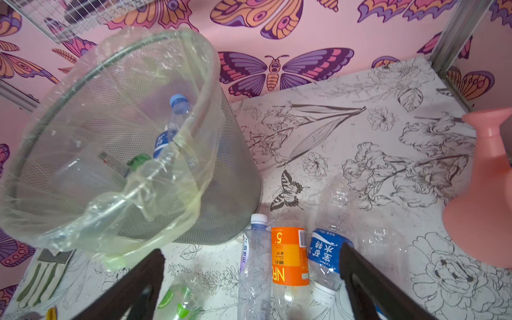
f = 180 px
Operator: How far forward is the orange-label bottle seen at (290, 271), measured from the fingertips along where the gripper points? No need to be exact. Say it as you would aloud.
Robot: eleven centimetres
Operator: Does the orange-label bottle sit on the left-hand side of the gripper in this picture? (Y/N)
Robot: N
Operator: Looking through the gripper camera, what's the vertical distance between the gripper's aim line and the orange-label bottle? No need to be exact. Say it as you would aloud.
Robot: eighteen centimetres down
